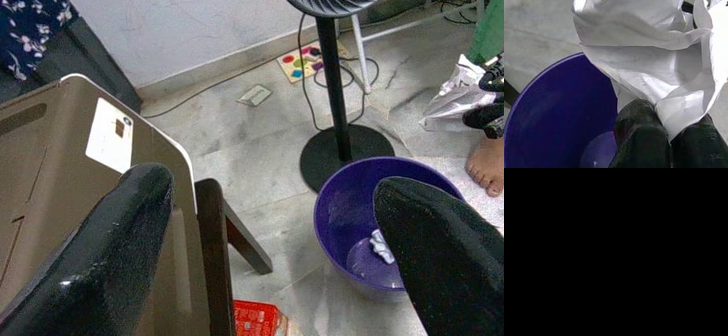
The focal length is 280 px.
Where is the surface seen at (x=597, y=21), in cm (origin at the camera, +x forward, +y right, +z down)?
(9.7, -0.6, -2.1)

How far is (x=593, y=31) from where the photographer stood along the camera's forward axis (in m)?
0.101

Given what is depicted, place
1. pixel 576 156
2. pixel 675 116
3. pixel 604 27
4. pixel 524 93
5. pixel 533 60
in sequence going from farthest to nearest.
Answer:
pixel 533 60
pixel 576 156
pixel 524 93
pixel 604 27
pixel 675 116

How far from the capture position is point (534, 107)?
1.366ft

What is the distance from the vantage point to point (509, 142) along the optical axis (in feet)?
1.215

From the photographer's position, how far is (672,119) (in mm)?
78

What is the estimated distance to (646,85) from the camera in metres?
0.096

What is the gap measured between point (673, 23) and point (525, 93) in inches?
12.60

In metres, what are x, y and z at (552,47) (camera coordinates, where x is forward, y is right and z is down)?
(0.783, -0.169, -0.095)

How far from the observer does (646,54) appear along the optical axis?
0.337 feet

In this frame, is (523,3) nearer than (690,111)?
No

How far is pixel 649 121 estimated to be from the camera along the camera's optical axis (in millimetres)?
73

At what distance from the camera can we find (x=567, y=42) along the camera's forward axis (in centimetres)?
78.6

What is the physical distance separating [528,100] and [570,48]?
39.7 cm

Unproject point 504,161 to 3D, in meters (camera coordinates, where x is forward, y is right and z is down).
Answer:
(0.353, -0.134, 0.095)

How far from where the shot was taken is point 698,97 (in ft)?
0.271

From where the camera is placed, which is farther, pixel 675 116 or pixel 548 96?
pixel 548 96

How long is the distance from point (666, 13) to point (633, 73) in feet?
0.076

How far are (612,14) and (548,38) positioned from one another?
73.1cm

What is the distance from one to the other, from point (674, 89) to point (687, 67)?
0.010 m

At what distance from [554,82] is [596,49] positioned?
0.327 meters

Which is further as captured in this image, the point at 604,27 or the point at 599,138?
the point at 599,138

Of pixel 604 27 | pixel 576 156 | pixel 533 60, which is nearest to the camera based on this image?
pixel 604 27
